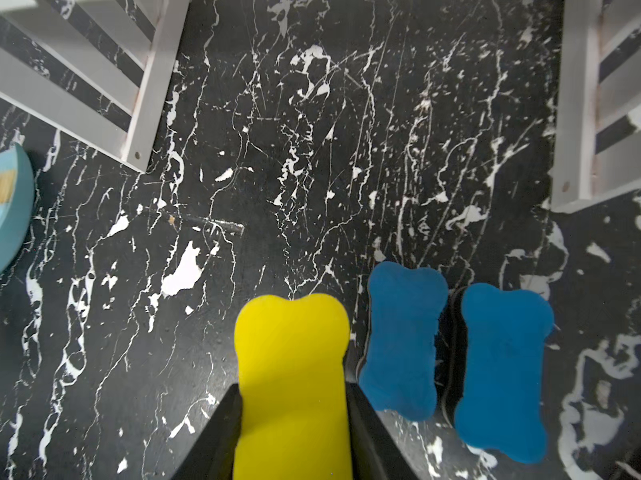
Determine whether the spot at pixel (295, 401) is located at a distance greater than 30 millimetres from the camera. (Y/N)
Y
Relative to the camera, is the spot at pixel (370, 399) farther off than the spot at pixel (513, 134)? (Y/N)
N
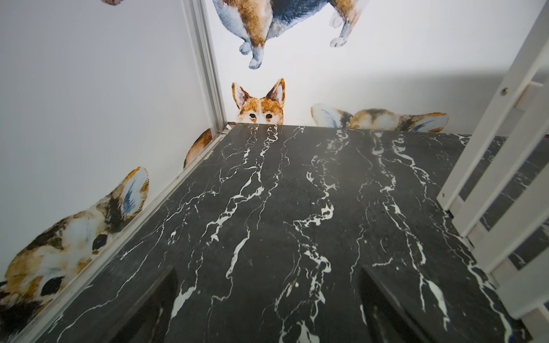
Determine whether the spot at pixel (203, 181) is located at a distance greater than 700 millimetres from the camera. (Y/N)
N
Relative to the camera, is the spot at pixel (197, 179) farther off than the spot at pixel (57, 275)? (Y/N)
Y
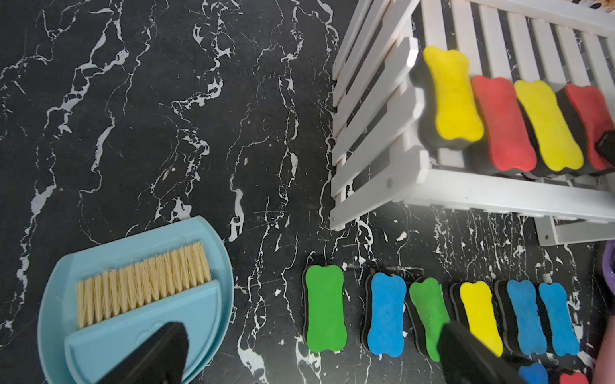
Determine whether the spot at pixel (30, 326) is located at a distance greater than 100 millimetres from the camera. (Y/N)
Y
Relative to the camera, is the spot at pixel (305, 51) farther off than the spot at pixel (274, 307)? (Y/N)
Y
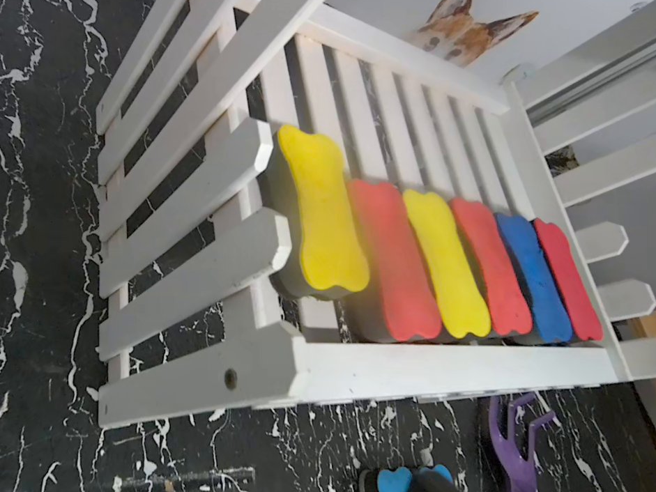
Determine whether the spot at pixel (436, 341) is located at a distance greater than 300 millimetres from the camera. (Y/N)
N
Relative to the camera, is the spot at pixel (546, 267) farther off than the spot at pixel (150, 240)? (Y/N)
Y
